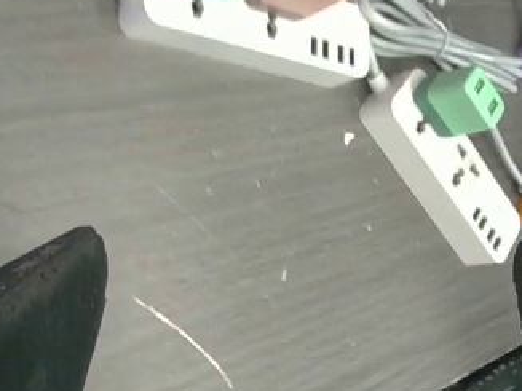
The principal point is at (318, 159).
Relative to the camera, where is the green plug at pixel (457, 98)? Axes are x right, y down, z forward; units are millimeters.
=> (90, -40, 448)
